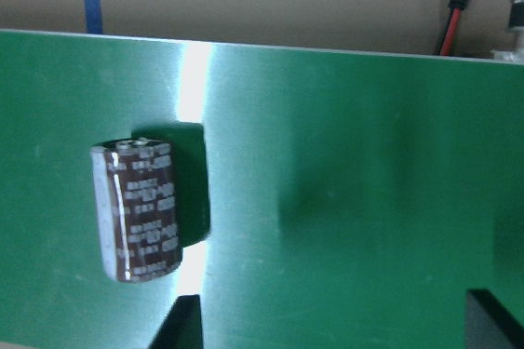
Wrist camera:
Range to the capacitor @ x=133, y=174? 6.6 in.
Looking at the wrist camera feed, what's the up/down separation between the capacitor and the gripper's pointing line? 1.8 in up.
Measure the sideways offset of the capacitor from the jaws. 3.0 in to the left.
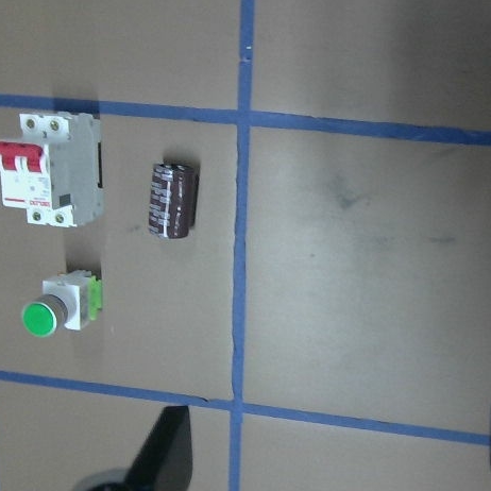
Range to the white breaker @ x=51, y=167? 12.5 in.
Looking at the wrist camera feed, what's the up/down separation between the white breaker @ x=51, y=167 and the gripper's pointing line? 3.4 in up.
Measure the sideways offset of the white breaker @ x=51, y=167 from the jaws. 6.8 in to the left.
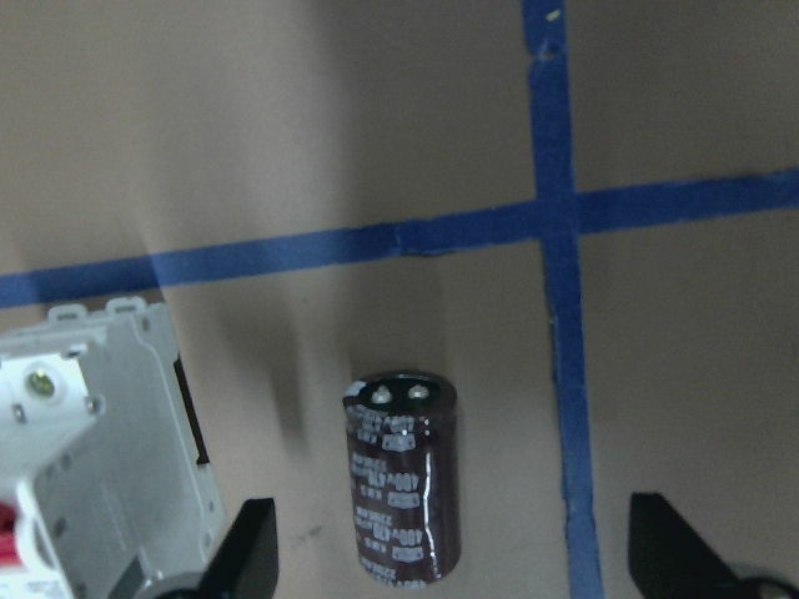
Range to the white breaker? 5.1 in.
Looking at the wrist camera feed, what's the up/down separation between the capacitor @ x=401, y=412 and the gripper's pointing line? 1.3 in up.
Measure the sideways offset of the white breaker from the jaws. 3.1 in to the left.
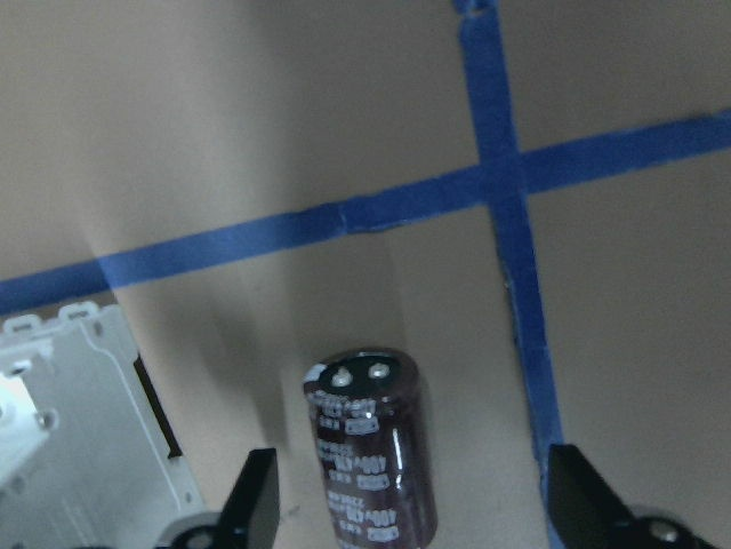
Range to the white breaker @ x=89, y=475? 4.9 in.
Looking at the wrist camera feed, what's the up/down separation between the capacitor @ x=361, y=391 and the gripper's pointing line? 1.3 in up.
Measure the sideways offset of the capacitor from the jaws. 0.6 in to the left.
